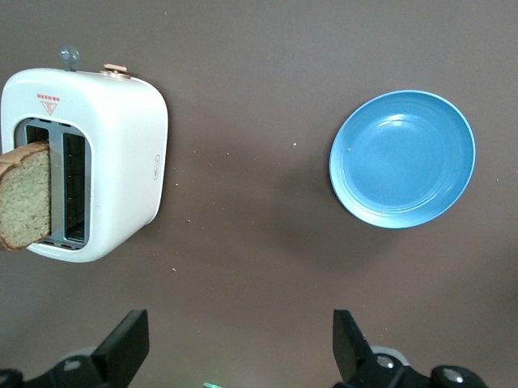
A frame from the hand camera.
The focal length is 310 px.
Is the bread slice @ (24, 166) sitting left or right of the fingertips?
=> Left for the bread slice @ (24, 166).
Where's the blue plate @ (401, 163) relative to you, gripper frame, all three ways, in inches?
=> I'd say 8.5 inches right, 3.4 inches up and 12.0 inches forward.
L/R offset to the white toaster @ (101, 120) from the tips, in inches?
=> About 6.2 inches left.
